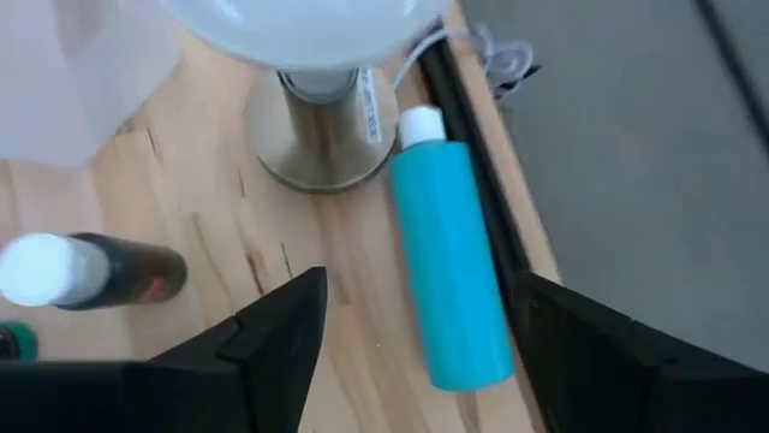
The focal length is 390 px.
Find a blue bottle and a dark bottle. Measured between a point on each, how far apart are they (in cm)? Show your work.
Blue bottle: pixel (454, 289), depth ≈ 20.9 cm
Dark bottle: pixel (84, 271), depth ≈ 15.0 cm
Difference across the image ≈ 15.5 cm
Depth difference = 20.9 − 15.0 = 5.9 cm
Straight-line distance = √(difference across the image² + depth difference²) = √(15.5² + 5.9²) = 16.6 cm
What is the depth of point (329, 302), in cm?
24.8
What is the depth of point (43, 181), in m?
0.241
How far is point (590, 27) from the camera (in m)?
1.339
